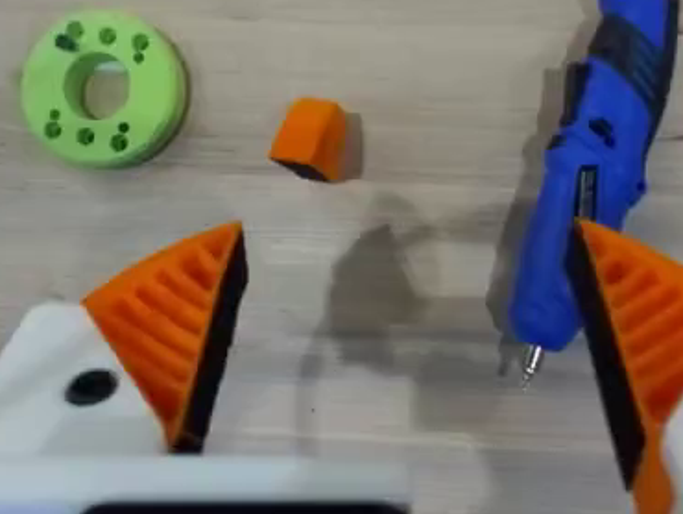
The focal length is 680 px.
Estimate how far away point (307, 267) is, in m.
0.386
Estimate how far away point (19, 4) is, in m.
0.402
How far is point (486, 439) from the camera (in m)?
0.377
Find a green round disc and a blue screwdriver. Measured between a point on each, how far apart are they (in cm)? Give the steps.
Green round disc: pixel (102, 87), depth ≈ 39.4 cm
Blue screwdriver: pixel (608, 161), depth ≈ 34.2 cm
Difference across the image ≈ 28.3 cm
Depth difference = 39.4 - 34.2 = 5.2 cm
Distance = √(difference across the image² + depth difference²) = √(28.3² + 5.2²) = 28.8 cm
